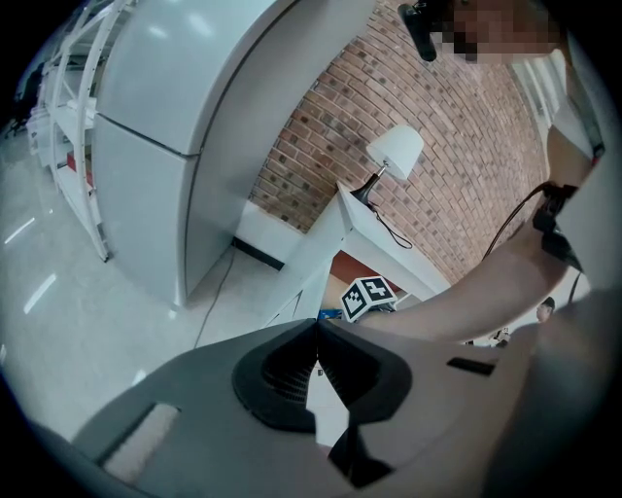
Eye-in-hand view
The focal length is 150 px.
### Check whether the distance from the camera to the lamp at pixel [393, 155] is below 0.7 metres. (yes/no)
yes

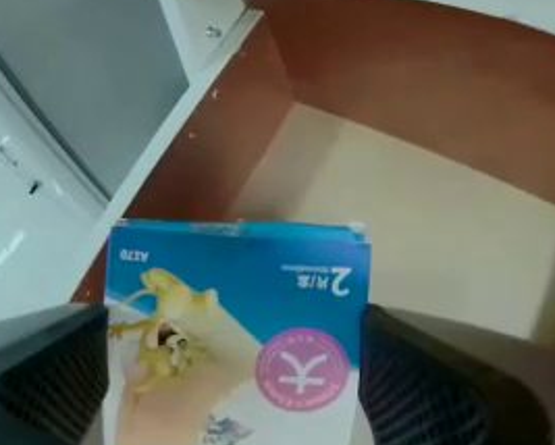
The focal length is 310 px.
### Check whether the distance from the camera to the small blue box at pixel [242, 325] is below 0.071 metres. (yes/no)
no

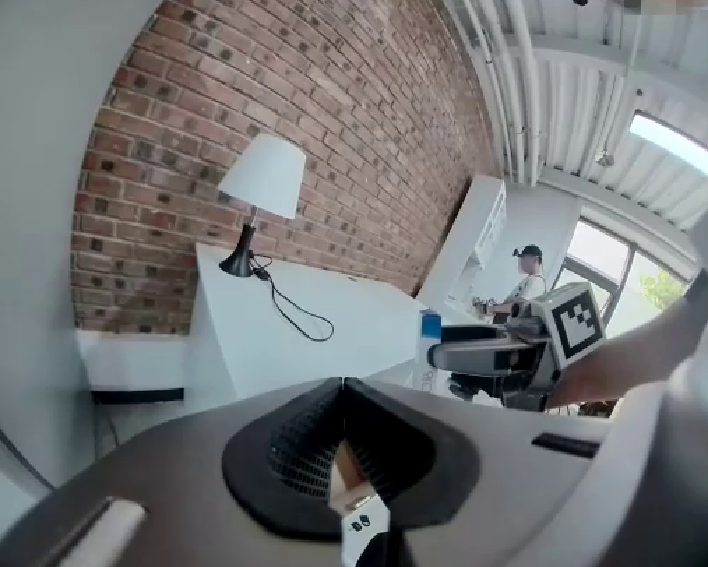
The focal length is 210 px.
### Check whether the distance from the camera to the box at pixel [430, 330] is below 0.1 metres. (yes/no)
no

